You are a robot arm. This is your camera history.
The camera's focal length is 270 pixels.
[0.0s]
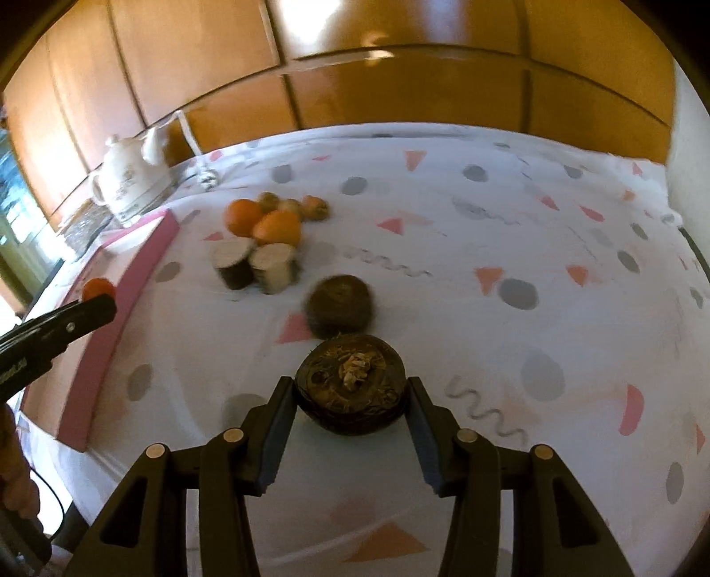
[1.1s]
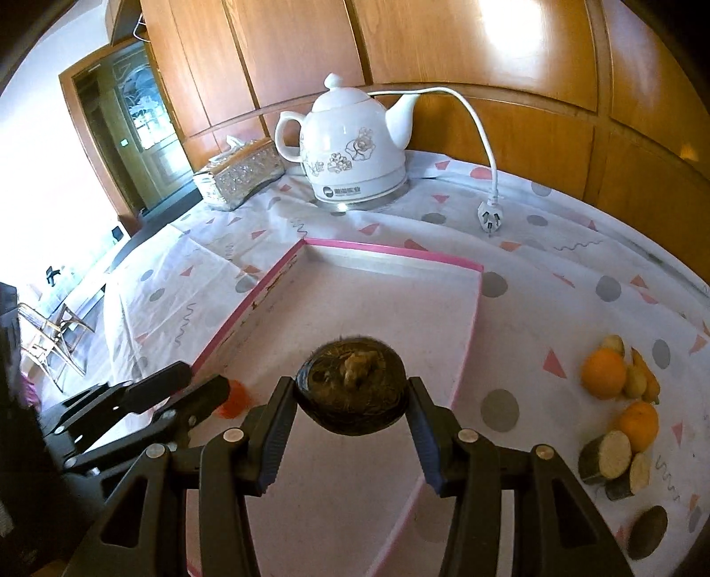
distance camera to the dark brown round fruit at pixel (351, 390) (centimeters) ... 10.2
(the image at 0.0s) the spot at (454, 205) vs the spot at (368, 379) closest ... spot at (368, 379)
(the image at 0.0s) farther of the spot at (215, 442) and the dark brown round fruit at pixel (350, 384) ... dark brown round fruit at pixel (350, 384)
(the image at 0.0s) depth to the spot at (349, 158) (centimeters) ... 28.4
